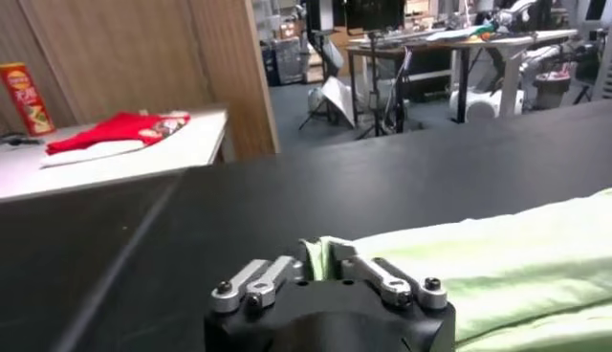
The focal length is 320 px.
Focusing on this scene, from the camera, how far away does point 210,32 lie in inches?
40.96

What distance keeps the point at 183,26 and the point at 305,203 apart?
1.086 metres

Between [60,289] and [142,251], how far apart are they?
0.073 metres

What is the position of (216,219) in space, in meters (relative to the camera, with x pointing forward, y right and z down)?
(0.361, -0.103, 0.049)

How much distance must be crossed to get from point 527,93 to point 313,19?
2114 mm

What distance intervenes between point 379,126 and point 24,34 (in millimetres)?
1974

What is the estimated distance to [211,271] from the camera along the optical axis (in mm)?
280

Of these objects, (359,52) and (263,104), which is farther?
(359,52)

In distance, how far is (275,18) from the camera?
21.675 feet

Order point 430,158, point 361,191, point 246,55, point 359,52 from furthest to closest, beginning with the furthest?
point 359,52, point 246,55, point 430,158, point 361,191

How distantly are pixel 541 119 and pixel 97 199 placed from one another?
0.697m

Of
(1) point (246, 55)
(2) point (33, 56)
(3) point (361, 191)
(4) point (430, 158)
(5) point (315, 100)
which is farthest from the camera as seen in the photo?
(5) point (315, 100)

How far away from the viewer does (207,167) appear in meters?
0.507

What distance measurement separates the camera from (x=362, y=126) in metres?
3.178

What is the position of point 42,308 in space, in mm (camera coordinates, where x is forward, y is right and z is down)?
(266, -225, 112)

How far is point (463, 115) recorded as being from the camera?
7.655 ft

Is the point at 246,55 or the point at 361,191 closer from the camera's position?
the point at 361,191

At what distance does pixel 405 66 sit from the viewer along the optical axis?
2015 millimetres

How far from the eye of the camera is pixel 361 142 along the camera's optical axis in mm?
514

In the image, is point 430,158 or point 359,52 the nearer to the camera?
point 430,158

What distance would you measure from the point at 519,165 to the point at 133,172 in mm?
587

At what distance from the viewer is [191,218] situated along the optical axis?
37.0 cm

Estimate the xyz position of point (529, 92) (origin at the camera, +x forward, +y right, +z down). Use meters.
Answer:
(2.922, 2.096, -0.794)
